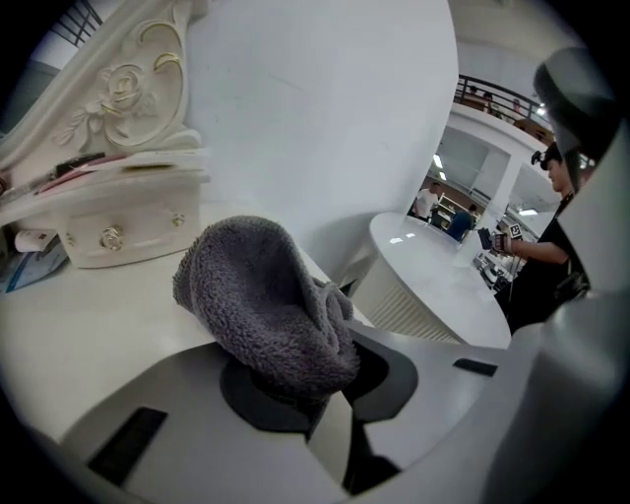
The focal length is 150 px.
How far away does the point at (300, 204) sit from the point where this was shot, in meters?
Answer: 0.402 meters
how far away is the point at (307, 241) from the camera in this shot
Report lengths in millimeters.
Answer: 524 millimeters
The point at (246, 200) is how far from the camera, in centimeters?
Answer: 29.9 centimeters
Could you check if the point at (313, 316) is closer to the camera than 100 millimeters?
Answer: Yes
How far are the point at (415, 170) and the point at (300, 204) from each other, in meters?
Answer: 0.834 meters
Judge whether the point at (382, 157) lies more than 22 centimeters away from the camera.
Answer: Yes
